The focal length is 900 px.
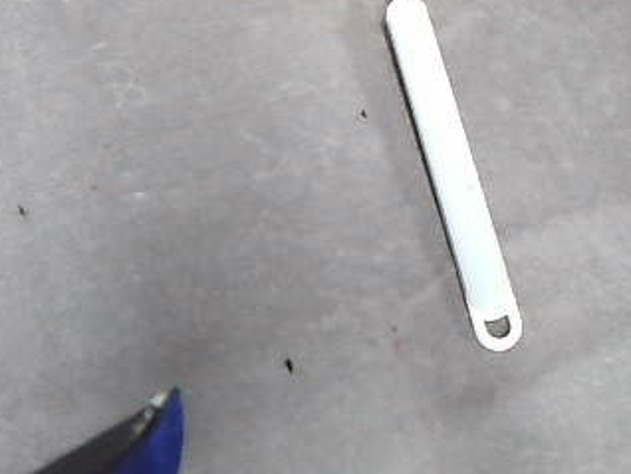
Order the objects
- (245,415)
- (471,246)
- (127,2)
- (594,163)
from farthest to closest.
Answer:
(127,2) → (594,163) → (471,246) → (245,415)

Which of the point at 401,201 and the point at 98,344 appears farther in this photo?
the point at 401,201

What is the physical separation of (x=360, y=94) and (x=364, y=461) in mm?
163

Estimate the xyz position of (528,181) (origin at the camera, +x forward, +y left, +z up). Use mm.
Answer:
(388, -93, 25)

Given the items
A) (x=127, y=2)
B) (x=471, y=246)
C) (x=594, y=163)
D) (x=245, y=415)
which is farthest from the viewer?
(x=127, y=2)

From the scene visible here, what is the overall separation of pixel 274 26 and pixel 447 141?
101 millimetres

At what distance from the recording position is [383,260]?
1.211 ft

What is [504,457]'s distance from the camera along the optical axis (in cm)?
33.6

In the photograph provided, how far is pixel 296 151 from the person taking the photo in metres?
0.390

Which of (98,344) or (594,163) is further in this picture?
(594,163)

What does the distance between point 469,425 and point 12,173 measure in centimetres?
20.8

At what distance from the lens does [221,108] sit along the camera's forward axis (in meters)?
0.398

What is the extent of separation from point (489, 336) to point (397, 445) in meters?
0.057

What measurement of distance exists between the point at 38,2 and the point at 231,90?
0.309ft

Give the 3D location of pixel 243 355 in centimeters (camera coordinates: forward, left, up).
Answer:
(35.0, 2.7, -4.6)

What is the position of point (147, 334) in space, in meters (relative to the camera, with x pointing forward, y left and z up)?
(0.353, 0.063, -0.037)

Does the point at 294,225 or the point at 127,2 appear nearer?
the point at 294,225

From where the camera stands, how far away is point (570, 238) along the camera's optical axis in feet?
1.233

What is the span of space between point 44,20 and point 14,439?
0.185 m

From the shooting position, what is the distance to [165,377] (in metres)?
0.345

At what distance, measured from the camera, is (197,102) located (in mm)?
400

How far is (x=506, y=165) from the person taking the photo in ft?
1.282

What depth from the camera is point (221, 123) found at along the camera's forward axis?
15.55 inches
